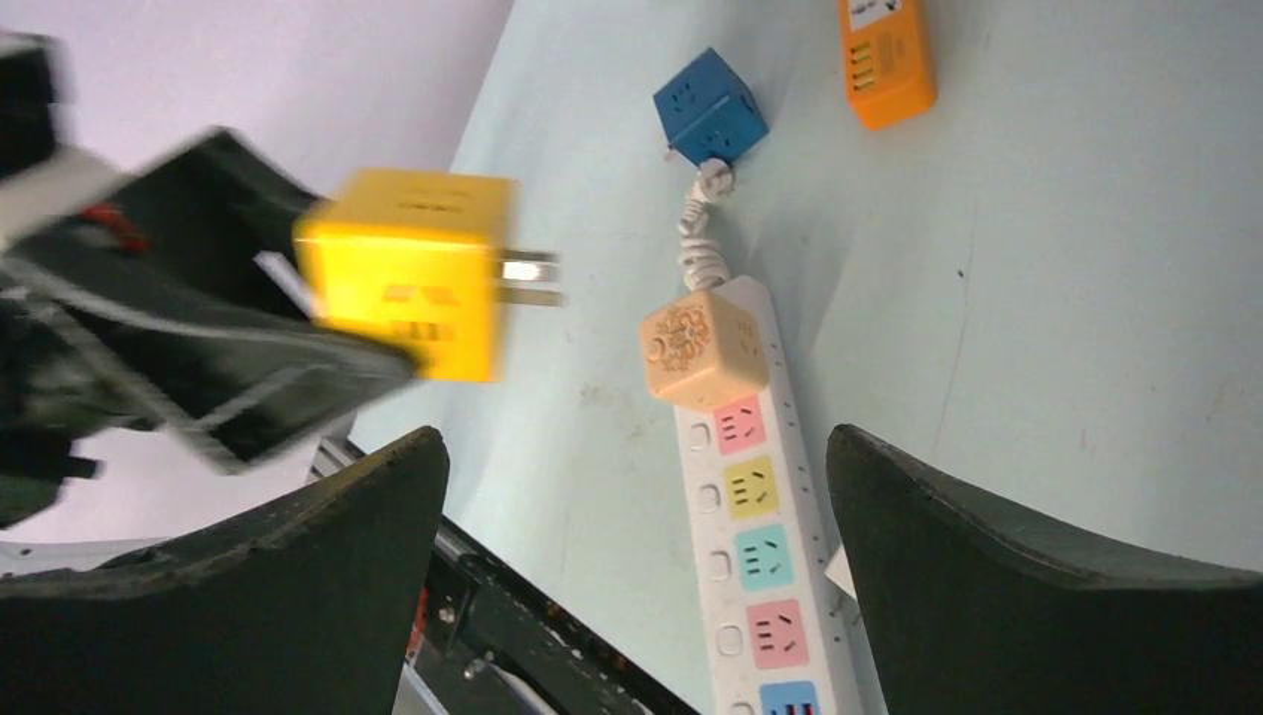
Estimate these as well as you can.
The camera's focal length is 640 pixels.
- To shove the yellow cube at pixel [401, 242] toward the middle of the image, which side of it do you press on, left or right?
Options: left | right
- left
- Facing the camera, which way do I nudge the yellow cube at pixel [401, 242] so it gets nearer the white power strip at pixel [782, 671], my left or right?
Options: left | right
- left
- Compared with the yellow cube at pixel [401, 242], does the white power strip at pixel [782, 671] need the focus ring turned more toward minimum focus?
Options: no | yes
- no
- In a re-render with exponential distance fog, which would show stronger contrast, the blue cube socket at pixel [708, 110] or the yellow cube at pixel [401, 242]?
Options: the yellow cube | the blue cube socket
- the yellow cube
